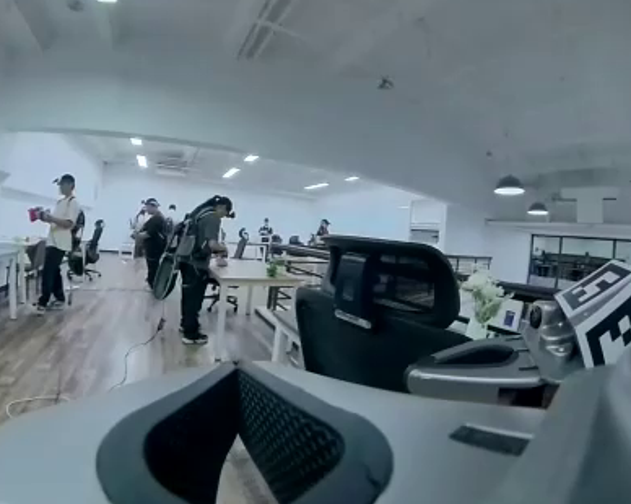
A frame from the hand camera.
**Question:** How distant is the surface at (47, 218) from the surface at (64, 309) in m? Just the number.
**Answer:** 1.09

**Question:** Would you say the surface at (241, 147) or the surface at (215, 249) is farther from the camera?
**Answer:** surface at (241, 147)

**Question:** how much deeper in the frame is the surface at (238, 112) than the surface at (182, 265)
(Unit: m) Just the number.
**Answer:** 0.48

